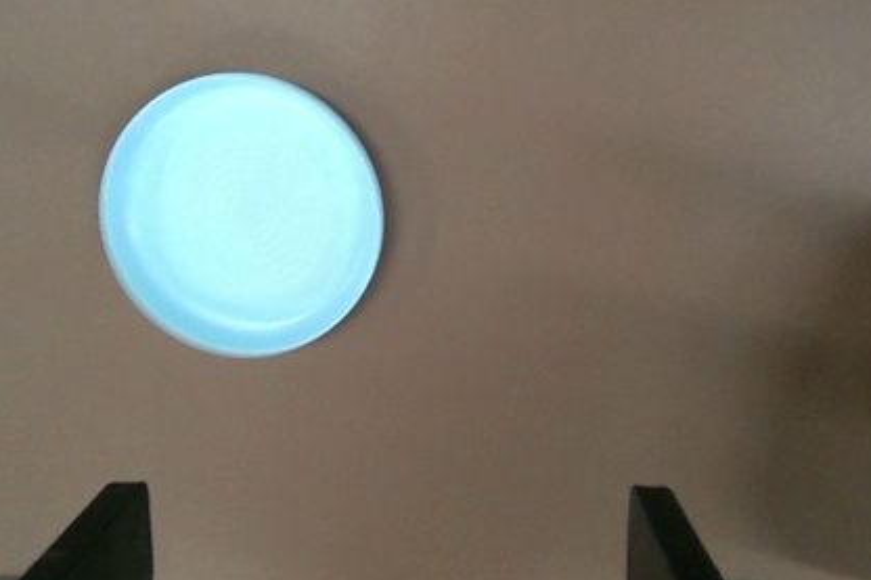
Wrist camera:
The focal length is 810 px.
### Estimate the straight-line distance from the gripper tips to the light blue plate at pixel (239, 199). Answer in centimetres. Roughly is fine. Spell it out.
Forty centimetres.

